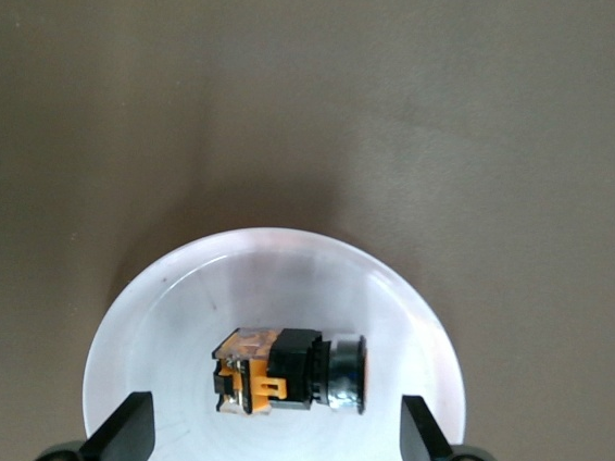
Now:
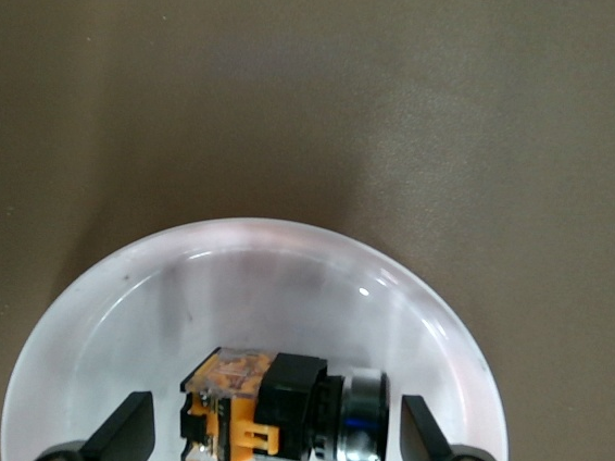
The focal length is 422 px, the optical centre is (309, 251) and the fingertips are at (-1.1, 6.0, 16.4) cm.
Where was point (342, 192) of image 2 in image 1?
[324, 201]
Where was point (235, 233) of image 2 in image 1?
[243, 240]
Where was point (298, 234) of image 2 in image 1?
[291, 237]
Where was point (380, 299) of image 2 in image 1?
[359, 282]
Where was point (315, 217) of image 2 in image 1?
[304, 222]
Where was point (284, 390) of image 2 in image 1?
[288, 353]
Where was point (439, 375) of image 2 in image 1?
[407, 337]
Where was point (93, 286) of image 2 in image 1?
[141, 288]
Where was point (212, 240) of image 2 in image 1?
[227, 247]
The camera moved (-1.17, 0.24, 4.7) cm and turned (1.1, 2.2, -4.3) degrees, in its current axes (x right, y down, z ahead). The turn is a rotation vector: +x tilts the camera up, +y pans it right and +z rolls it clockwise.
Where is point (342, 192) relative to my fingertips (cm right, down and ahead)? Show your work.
Same point in image 1: (324, 201)
Lens distortion: small
Without the rotation = (324, 201) rotated by (-1.1, -2.2, 4.3) degrees = (311, 210)
Parallax in x = 311 - 342 = -31 px
Pixels from centre = 311 - 309 = 2 px
Depth = (focal length × move right - pixels from centre × move ahead) / parallax = (422 × (-1.17) - 2 × 4.7) / (-31) = (-493.74 - 9.4) / (-31) = -503.14 / (-31) = 16.2 cm
Right of the camera = (x - centre x) × depth / focal length = (342 - 309) × 16.2 / 422 = 1.3 cm
Down from the camera = (y - centre y) × depth / focal length = (192 - 251) × 16.2 / 422 = -2.3 cm
Offset = (right, down, depth) - fingertips = (1.3, -2.3, 16.2) - (-1.1, 6.0, 16.4) = (2.4, -8.3, -0.2) cm
Is that point where the fingertips would close? no
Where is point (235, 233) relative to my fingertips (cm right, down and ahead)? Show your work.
Same point in image 1: (243, 240)
Lens distortion: small
Without the rotation = (243, 240) rotated by (-1.1, -2.2, 4.3) degrees = (227, 242)
Parallax in y = 242 - 233 = 9 px, too small to triangulate
Depth by eye ≈ 14.7 cm
Right of the camera = (x - centre x) × depth / focal length = (235 - 309) × 14.7 / 422 = -2.6 cm
Down from the camera = (y - centre y) × depth / focal length = (233 - 251) × 14.7 / 422 = -0.6 cm
Offset = (right, down, depth) - fingertips = (-2.6, -0.6, 14.7) - (-1.1, 6.0, 16.4) = (-1.5, -6.6, -1.7) cm
Is that point where the fingertips would close? no
